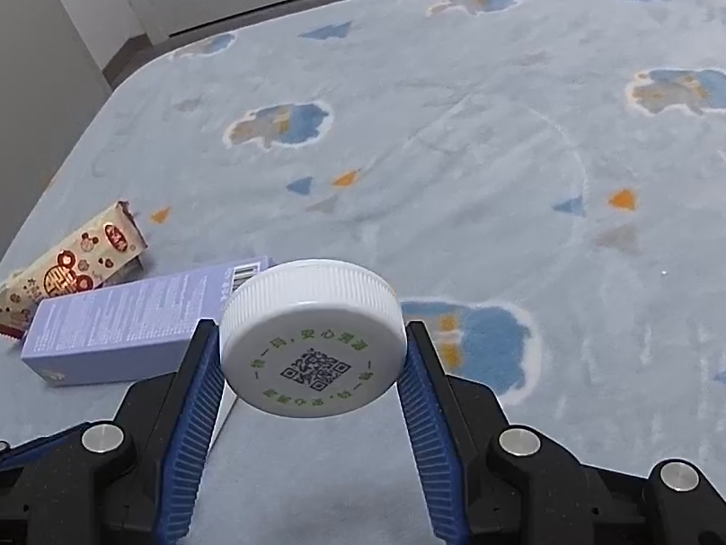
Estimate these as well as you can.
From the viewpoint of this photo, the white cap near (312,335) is 10 cm away.
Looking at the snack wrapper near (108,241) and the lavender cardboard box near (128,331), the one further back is the snack wrapper.
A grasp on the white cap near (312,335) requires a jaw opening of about 4 cm.
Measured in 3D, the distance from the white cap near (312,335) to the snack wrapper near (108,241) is 25 cm.
